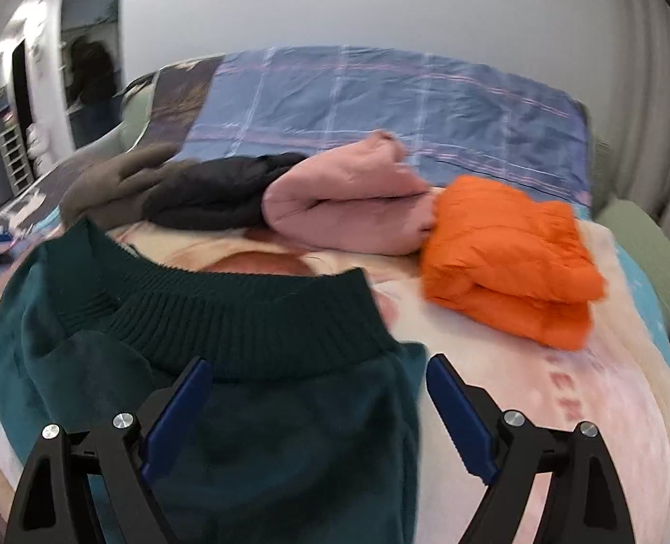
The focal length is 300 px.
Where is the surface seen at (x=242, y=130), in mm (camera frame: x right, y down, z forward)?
(-329, -513, 936)

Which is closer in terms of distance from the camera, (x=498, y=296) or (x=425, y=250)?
(x=498, y=296)

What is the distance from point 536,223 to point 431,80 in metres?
0.824

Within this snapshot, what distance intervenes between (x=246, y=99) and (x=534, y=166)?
1064mm

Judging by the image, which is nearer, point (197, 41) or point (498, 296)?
point (498, 296)

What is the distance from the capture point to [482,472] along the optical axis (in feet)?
0.189

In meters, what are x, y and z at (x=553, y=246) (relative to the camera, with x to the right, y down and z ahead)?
(0.241, -0.030, 0.257)

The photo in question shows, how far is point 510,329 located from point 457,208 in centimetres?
18.2

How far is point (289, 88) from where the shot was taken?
921 millimetres

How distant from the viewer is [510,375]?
0.236 m

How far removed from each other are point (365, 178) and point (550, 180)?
2.763 ft

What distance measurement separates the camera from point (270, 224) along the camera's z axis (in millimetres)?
402

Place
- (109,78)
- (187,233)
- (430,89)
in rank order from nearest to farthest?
(187,233), (430,89), (109,78)

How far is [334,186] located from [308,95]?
0.763 metres

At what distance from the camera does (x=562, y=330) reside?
244mm

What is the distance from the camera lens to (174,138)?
3.439 feet

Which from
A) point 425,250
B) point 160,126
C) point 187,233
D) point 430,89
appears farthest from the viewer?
point 160,126

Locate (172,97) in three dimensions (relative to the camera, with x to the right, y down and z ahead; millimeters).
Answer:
(-737, -819, 1032)

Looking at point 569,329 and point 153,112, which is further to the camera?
point 153,112

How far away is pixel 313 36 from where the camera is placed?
0.892 metres

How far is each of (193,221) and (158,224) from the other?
7.8 centimetres

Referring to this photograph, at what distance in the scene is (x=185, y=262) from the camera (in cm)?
36.4

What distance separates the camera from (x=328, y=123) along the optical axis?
35.92 inches
